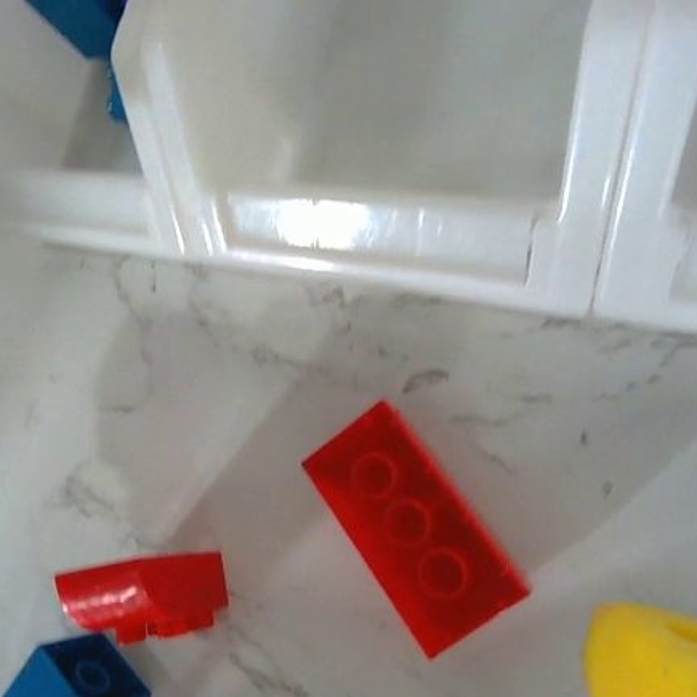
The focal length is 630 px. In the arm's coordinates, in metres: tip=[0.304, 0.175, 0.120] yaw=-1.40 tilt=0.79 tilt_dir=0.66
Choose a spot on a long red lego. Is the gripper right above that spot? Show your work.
Long red lego: at (415, 531)
Where the gripper would land: (416, 595)
Error right in the picture ≈ 0.001 m
Error up in the picture ≈ 0.017 m
Picture right, in the arm's axes = (cos(yaw), sin(yaw)) = (cos(-1.40), sin(-1.40)) = (0.170, -0.985)
Picture up, in the arm's axes = (-sin(yaw), cos(yaw)) = (0.985, 0.170)
Move = error right * picture right + error up * picture up = 0.001 * (0.170, -0.985) + 0.017 * (0.985, 0.170) = (0.017, 0.002) m
Target = tip + move = (0.304, 0.175) + (0.017, 0.002) = (0.321, 0.177) m
Distance to move = sqrt(0.017^2 + 0.002^2) = 0.017 m
Lined up (within 0.02 m)? 0.017 < 0.02, so yes
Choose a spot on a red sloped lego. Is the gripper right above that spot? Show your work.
Red sloped lego: at (145, 592)
Where the gripper would land: (416, 595)
Error right in the picture ≈ -0.071 m
Error up in the picture ≈ 0.000 m
Picture right, in the arm's axes = (cos(yaw), sin(yaw)) = (cos(-1.40), sin(-1.40)) = (0.170, -0.985)
Picture up, in the arm's axes = (-sin(yaw), cos(yaw)) = (0.985, 0.170)
Move = error right * picture right + error up * picture up = -0.071 * (0.170, -0.985) + 0.000 * (0.985, 0.170) = (-0.012, 0.070) m
Target = tip + move = (0.304, 0.175) + (-0.012, 0.070) = (0.292, 0.245) m
Distance to move = sqrt((-0.012)^2 + 0.070^2) = 0.071 m
Lined up (within 0.02 m)? 0.071 >= 0.02, so no
